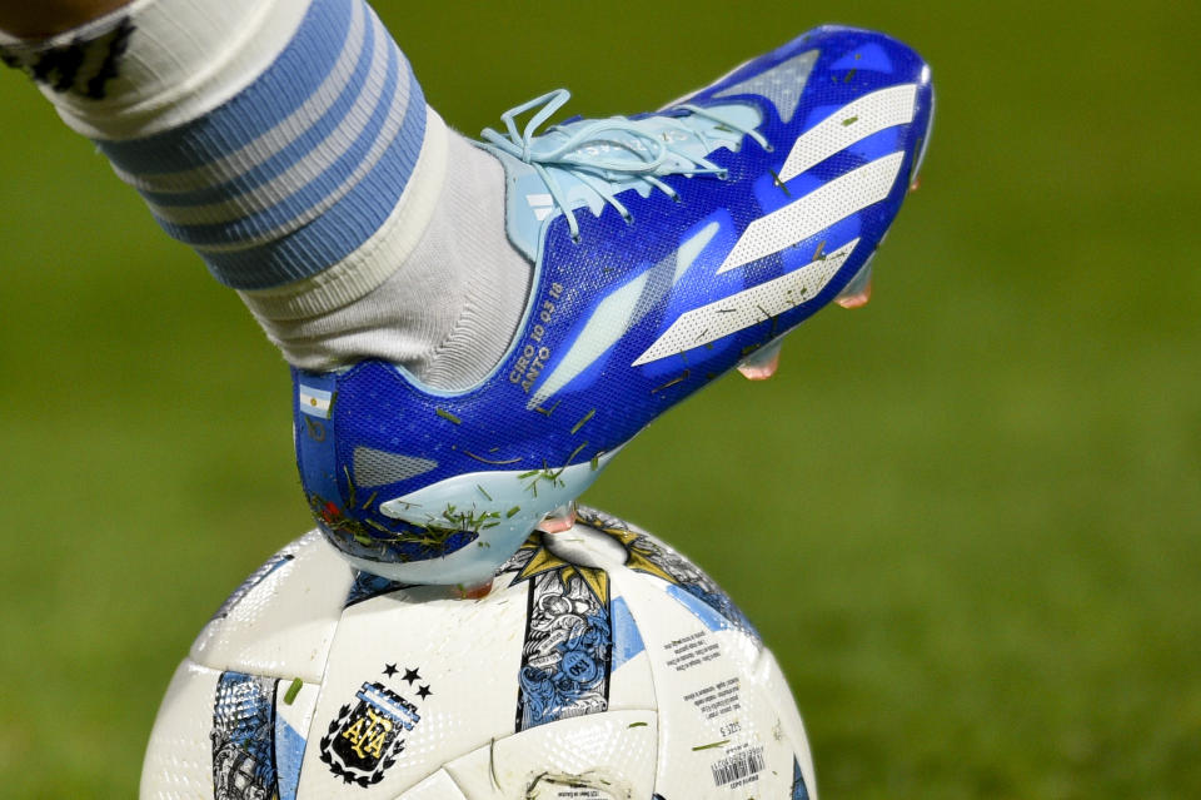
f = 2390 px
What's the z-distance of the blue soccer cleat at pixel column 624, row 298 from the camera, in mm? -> Approx. 806 mm
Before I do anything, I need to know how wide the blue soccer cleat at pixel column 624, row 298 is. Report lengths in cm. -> Approx. 11.3 cm
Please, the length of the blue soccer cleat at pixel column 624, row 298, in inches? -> Approx. 10.2 in
